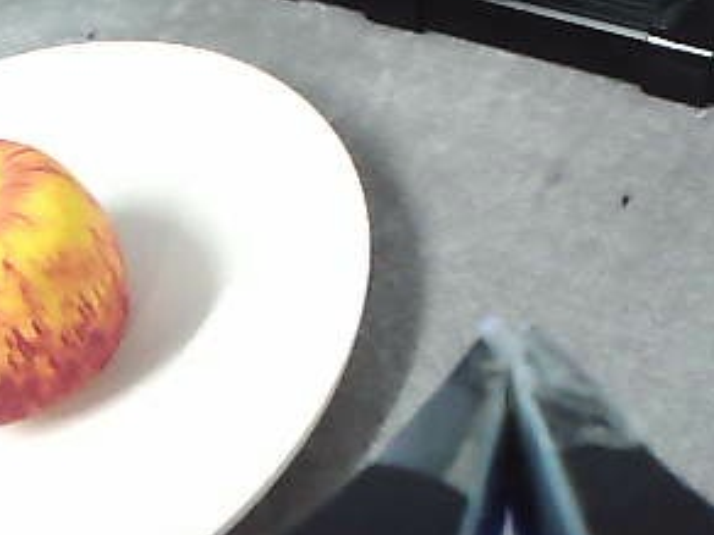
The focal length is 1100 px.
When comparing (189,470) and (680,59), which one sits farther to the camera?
(680,59)

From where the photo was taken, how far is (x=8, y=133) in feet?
1.269

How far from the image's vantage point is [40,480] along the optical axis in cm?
32.5

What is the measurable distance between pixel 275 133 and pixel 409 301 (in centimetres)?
7.0

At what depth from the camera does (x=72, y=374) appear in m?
0.314

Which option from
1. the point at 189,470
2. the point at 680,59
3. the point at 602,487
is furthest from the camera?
the point at 680,59

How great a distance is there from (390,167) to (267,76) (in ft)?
0.162

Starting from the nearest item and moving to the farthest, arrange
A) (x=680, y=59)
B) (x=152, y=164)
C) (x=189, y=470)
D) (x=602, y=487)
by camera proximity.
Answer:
(x=602, y=487), (x=189, y=470), (x=680, y=59), (x=152, y=164)

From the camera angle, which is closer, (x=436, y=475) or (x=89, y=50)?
(x=436, y=475)

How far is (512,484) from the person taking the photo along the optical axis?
4.52 inches

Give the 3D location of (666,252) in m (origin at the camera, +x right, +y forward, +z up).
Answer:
(0.093, 0.327, 0.004)

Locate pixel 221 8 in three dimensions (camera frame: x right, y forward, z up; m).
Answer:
(-0.052, 0.425, 0.099)

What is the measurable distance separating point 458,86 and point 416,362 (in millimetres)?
107

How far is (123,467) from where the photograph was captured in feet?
1.055

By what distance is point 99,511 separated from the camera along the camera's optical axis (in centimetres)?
31.4

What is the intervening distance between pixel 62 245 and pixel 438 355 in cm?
10.7

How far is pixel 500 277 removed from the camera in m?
0.335

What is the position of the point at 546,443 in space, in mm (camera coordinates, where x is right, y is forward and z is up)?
(17, 100, -16)

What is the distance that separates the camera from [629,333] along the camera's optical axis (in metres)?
0.315

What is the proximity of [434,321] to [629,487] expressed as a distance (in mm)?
240

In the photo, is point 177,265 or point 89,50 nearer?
point 177,265

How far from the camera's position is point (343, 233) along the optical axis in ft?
1.072
